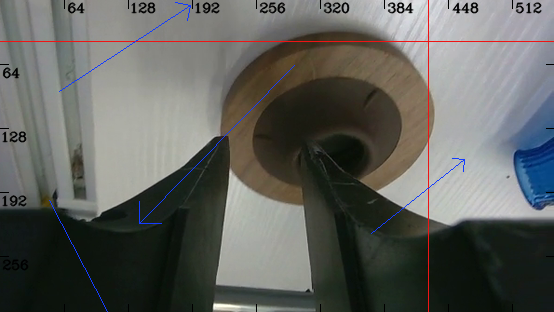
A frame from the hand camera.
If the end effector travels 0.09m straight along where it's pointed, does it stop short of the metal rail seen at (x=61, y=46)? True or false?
False
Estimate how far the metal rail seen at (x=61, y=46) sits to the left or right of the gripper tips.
Left by 0.094m
